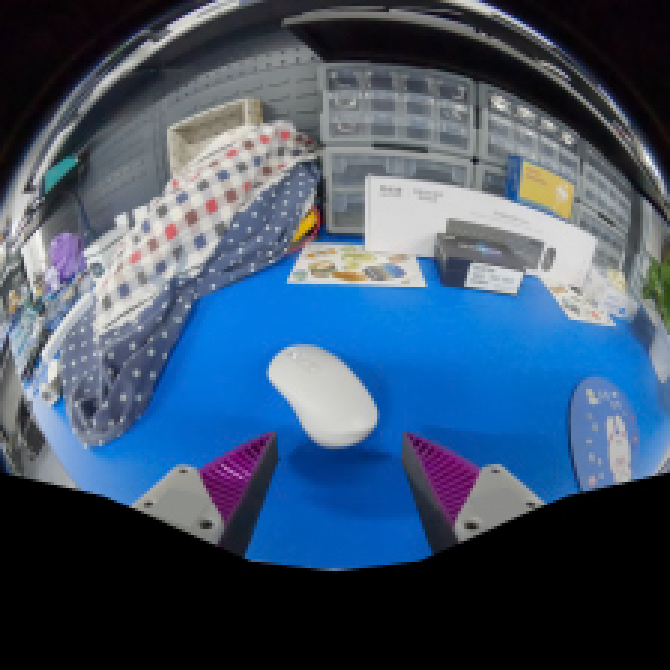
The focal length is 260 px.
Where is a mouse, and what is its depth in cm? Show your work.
Location: (330, 402)
Edges: (296, 414), (351, 373)
Size in pixels = √((351 − 296)² + (414 − 373)²) = 69 px
Real size ≈ 5.8 cm
Depth = focal length × real size ÷ size in pixels = 260 × 5.8 ÷ 69 = 21.9 cm
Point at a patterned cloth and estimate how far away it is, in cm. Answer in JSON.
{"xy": [183, 228], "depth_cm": 30.0}
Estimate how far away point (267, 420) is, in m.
0.22
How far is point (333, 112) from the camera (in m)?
0.34
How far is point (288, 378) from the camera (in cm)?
22.6
